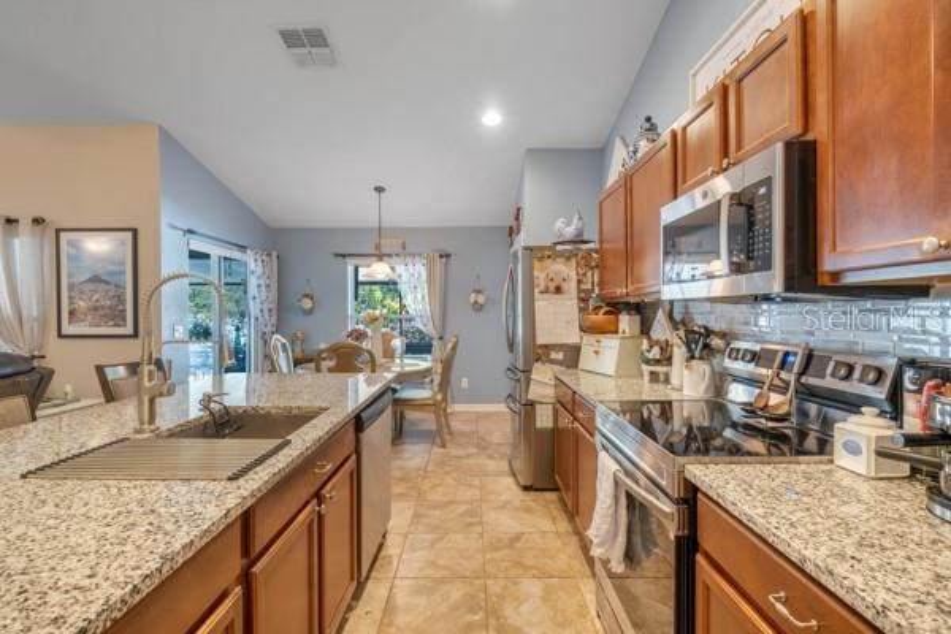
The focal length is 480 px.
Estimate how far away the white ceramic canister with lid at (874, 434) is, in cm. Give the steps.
Endpoints: (833, 463), (908, 463)
Physical span ≈ 16.7 cm
Apparent span = 908 - 833 = 75 px
Depth = focal length × physical span / apparent span = 480 × 16.7 / 75 = 106.9 cm
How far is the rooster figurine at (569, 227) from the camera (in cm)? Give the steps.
Endpoints: (577, 210), (577, 241)
Physical span ≈ 21.2 cm
Apparent span = 241 - 210 = 31 px
Depth = focal length × physical span / apparent span = 480 × 21.2 / 31 = 328.3 cm
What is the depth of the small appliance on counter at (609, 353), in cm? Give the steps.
Endpoints: (579, 355), (640, 355)
Physical span ≈ 35.3 cm
Apparent span = 640 - 579 = 61 px
Depth = focal length × physical span / apparent span = 480 × 35.3 / 61 = 277.8 cm
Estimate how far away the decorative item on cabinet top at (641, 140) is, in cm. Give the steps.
Endpoints: (653, 116), (628, 164)
Physical span ≈ 28.0 cm
Apparent span = √((653 - 628)² + (164 - 116)²) = 54 px
Depth = focal length × physical span / apparent span = 480 × 28.0 / 54 = 248.9 cm
